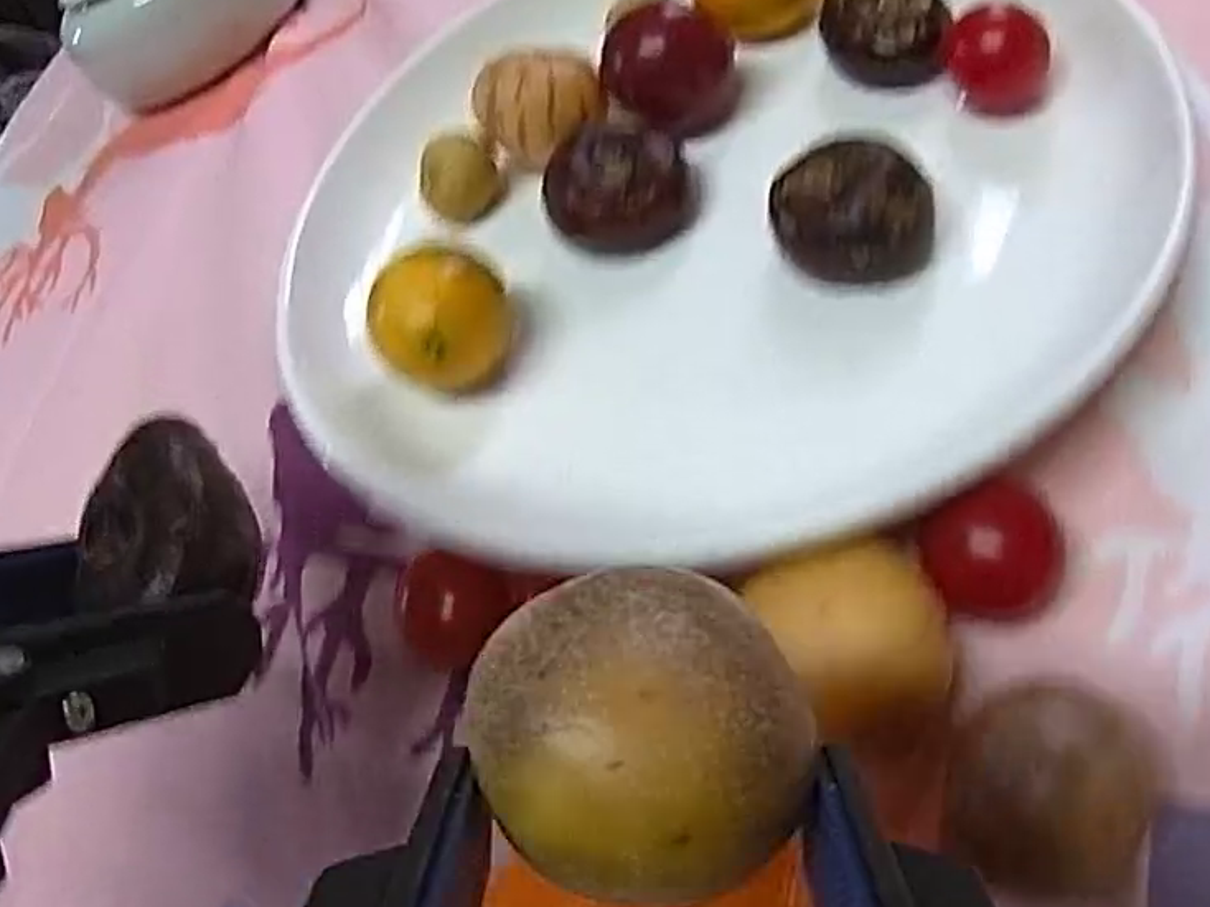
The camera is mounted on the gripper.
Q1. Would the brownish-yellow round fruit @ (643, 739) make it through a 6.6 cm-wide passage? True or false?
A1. true

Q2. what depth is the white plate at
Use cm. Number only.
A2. 24.9

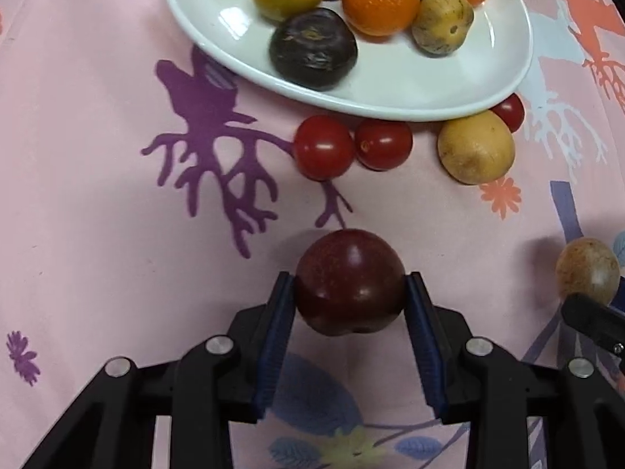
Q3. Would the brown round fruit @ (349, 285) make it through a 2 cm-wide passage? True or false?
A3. false

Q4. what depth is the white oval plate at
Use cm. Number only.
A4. 19.4

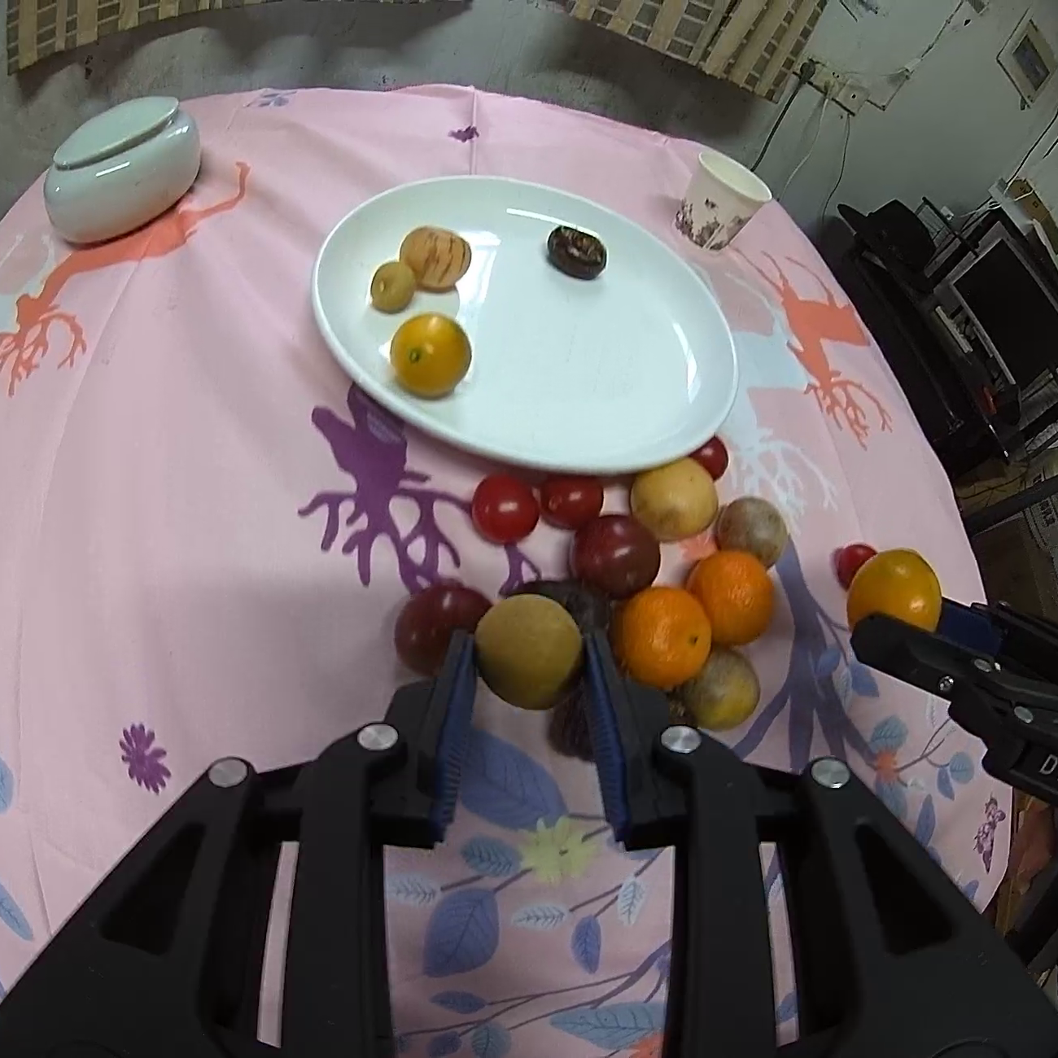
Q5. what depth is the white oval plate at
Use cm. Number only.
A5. 28.6

